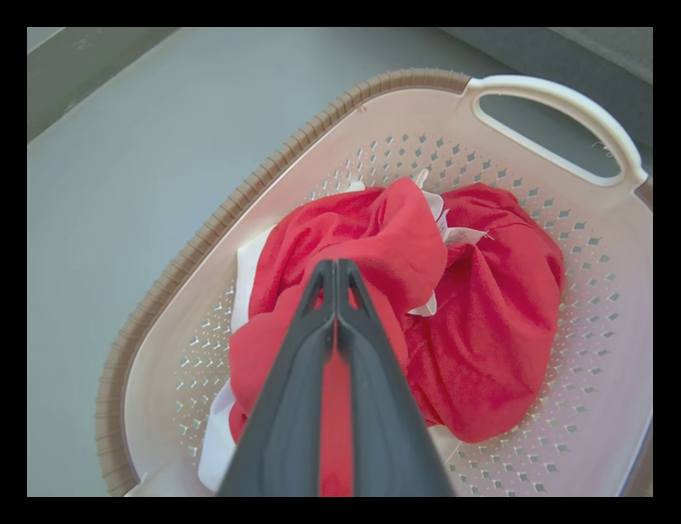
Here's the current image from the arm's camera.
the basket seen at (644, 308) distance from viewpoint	17.6 cm
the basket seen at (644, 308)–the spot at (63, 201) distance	52.1 cm
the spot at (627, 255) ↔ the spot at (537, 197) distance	5.9 cm
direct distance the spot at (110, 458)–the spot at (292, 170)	17.8 cm
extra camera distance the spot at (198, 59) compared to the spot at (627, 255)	23.6 cm
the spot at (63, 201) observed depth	34.1 cm
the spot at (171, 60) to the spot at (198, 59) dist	3.8 cm
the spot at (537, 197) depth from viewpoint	21.1 cm
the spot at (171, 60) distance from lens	41.7 cm
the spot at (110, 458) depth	14.4 cm
